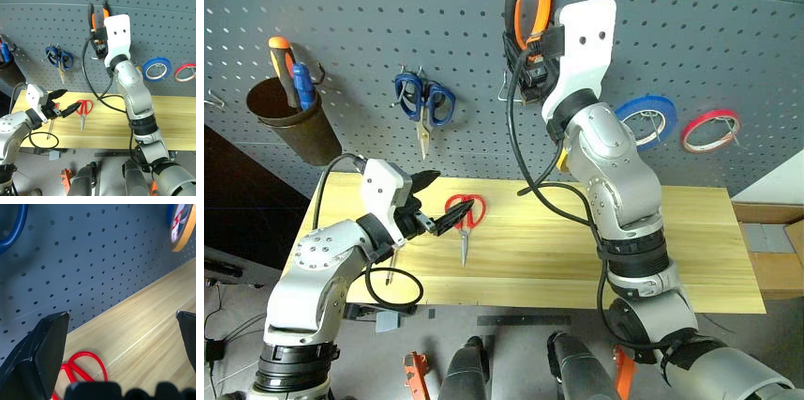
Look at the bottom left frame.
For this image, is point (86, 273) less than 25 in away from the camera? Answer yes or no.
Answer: yes
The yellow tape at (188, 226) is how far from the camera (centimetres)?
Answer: approx. 17.5 cm
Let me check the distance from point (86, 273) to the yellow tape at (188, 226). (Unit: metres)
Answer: approx. 0.150 m
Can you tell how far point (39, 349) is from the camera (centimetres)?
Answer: approx. 6.7 cm
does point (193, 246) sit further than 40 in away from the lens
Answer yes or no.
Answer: no
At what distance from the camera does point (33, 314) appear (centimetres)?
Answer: approx. 23.8 cm
